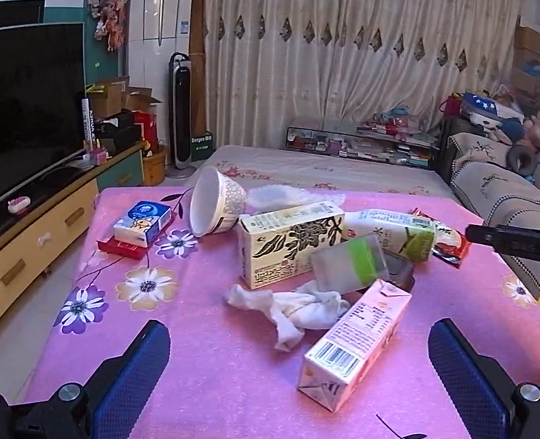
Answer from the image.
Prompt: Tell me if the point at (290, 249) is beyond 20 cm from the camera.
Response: yes

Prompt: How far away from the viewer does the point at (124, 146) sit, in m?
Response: 1.919 m

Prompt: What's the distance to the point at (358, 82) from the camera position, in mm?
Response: 2610 mm

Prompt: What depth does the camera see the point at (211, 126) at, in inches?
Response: 114.3 in

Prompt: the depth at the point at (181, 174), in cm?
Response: 241.3 cm

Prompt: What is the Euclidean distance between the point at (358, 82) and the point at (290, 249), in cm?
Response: 271.0 cm

